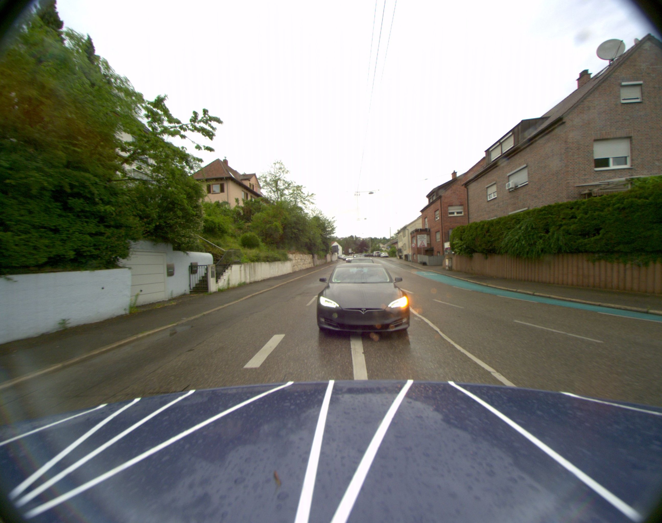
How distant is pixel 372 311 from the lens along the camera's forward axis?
4.31 metres

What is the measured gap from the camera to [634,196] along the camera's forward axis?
8.86 metres

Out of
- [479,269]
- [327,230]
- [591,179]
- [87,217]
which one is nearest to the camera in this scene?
[87,217]

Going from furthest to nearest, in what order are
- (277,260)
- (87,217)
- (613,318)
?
(277,260)
(613,318)
(87,217)

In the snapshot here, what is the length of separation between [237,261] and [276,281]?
362cm

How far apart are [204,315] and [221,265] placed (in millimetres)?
7796

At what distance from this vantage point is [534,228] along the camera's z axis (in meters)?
11.7

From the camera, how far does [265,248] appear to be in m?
21.0

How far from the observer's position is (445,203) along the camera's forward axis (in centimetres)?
2868

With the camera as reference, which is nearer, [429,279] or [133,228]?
[133,228]

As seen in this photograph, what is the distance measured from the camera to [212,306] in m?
9.36

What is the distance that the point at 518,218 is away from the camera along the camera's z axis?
12.8 m

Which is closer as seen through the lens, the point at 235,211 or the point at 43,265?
the point at 43,265

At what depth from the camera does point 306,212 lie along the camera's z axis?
3570 cm

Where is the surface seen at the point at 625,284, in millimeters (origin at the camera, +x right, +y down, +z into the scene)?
(11884, 827, 9428)

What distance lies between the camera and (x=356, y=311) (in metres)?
4.39

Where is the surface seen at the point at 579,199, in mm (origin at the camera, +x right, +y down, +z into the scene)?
(13281, -3463, 12476)

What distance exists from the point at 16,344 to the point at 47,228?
8.34ft

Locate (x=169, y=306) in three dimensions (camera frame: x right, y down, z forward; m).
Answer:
(-6.38, 1.66, 9.12)

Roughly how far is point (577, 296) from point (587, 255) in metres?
2.53

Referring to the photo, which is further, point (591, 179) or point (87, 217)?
point (591, 179)

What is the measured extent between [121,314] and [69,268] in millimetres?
1872

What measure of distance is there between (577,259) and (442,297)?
22.9ft
